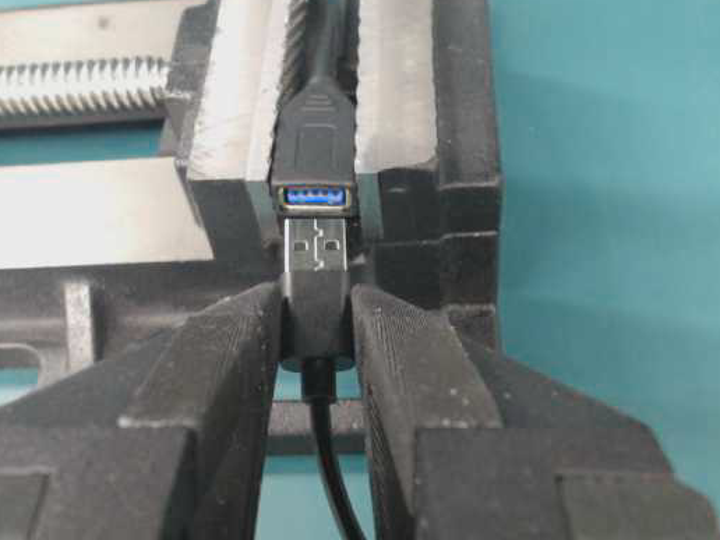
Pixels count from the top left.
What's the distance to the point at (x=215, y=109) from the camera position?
18 centimeters
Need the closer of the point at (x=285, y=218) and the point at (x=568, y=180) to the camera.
the point at (x=285, y=218)
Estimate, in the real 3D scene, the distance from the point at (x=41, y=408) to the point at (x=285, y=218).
9 centimeters
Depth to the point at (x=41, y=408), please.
9 centimeters
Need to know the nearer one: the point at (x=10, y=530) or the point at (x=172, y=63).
the point at (x=10, y=530)
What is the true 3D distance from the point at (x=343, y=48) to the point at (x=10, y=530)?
16 centimeters
